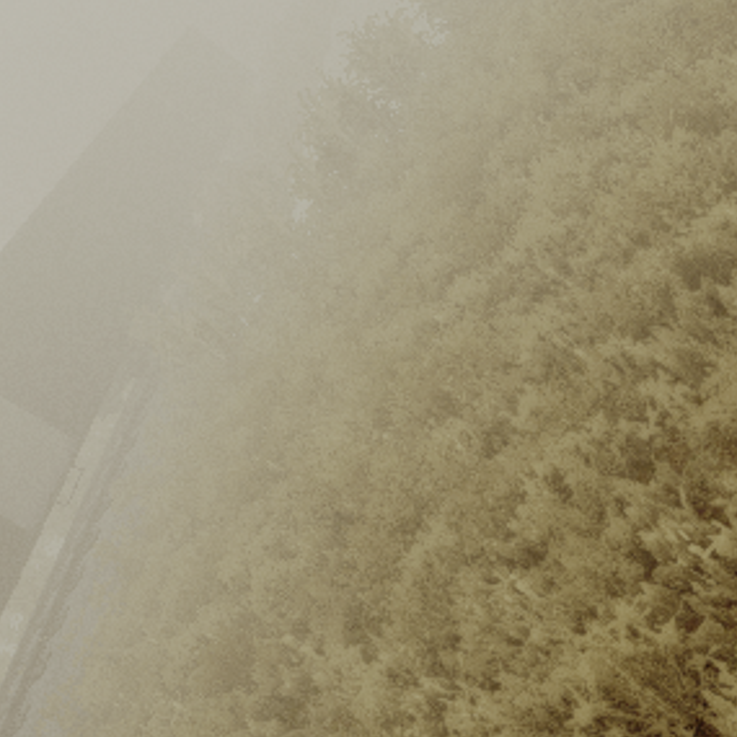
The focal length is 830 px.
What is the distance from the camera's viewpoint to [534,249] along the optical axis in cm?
749

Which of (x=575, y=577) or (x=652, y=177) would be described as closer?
(x=575, y=577)

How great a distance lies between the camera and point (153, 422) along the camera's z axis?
1721 cm

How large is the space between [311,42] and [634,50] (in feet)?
99.6

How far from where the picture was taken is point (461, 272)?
31.3 feet

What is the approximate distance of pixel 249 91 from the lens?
1370 inches

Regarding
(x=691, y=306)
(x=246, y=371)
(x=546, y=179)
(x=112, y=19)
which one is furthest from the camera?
(x=112, y=19)

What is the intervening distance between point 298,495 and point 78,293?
13.4 metres

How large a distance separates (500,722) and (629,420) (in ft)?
7.06

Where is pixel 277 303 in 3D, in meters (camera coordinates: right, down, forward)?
(-1.65, -1.09, 14.49)

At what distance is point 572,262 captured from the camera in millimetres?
7258

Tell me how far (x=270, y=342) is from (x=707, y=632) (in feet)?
33.6

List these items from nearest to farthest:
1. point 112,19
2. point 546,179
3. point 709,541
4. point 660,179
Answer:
point 709,541 → point 660,179 → point 546,179 → point 112,19

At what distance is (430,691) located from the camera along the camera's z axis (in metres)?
5.35

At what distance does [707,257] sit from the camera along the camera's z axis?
20.0 feet

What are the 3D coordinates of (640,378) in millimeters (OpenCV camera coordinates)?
(1649, 95, 5580)

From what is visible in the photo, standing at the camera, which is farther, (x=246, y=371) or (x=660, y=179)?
(x=246, y=371)

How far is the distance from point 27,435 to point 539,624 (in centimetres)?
1787

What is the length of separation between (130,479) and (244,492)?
550 centimetres

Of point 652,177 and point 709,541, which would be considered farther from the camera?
point 652,177

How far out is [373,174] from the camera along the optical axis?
14578mm

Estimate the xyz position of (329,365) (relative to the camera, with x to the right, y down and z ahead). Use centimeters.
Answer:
(-52, -1, 994)
